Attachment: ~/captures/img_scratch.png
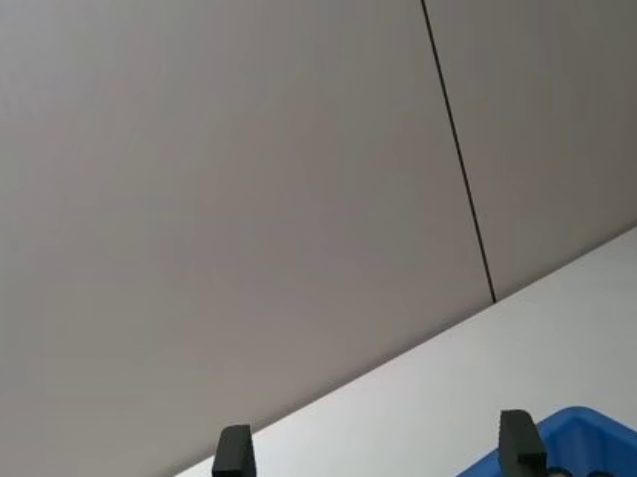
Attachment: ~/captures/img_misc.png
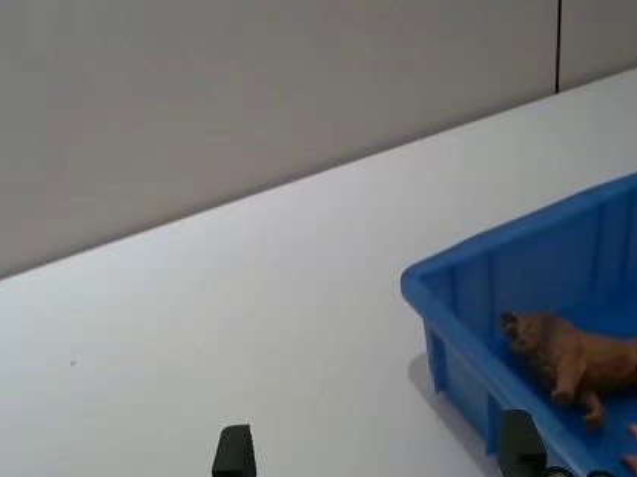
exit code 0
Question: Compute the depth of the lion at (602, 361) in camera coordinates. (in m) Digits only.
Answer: 0.28

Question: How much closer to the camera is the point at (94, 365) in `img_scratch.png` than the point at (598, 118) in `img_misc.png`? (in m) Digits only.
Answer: 0.07

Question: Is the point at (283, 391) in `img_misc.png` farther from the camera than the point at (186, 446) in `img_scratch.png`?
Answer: no

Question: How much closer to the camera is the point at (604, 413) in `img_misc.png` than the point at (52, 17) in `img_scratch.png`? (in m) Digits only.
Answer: 0.15

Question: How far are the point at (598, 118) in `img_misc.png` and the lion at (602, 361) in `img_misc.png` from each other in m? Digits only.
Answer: 0.33

